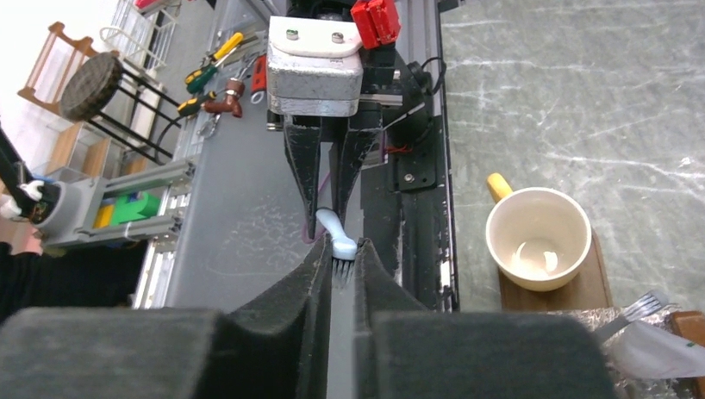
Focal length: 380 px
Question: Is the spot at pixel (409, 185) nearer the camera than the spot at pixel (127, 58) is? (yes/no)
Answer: yes

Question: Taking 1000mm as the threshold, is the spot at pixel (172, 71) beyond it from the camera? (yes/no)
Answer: yes

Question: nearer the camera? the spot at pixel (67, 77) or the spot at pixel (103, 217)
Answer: That would be the spot at pixel (103, 217).

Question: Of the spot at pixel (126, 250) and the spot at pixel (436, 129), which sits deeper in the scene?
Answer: It's the spot at pixel (126, 250).

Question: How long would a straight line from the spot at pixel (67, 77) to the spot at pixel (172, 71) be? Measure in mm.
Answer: It comes to 606mm.

